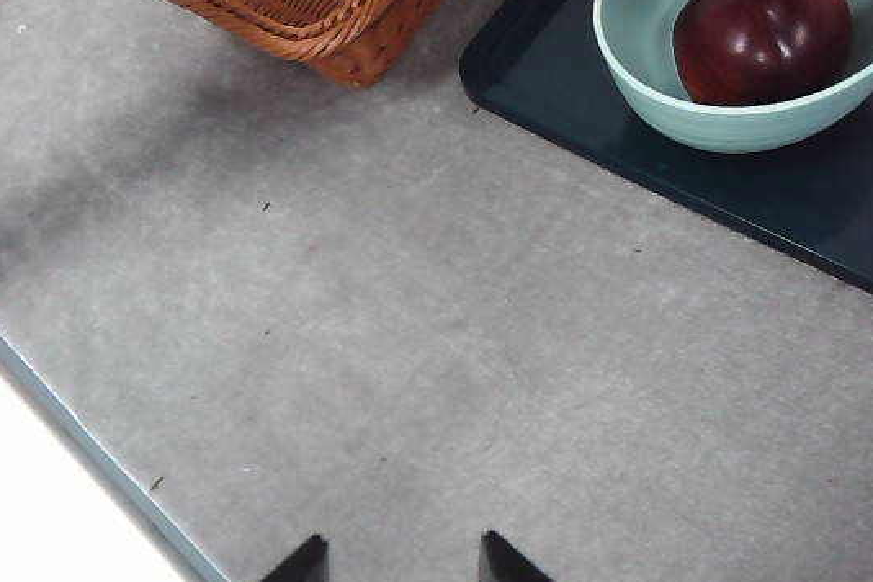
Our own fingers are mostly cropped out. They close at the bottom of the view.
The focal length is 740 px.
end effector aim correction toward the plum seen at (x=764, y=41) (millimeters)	135 to the right, 91 up
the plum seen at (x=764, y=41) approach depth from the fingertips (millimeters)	198
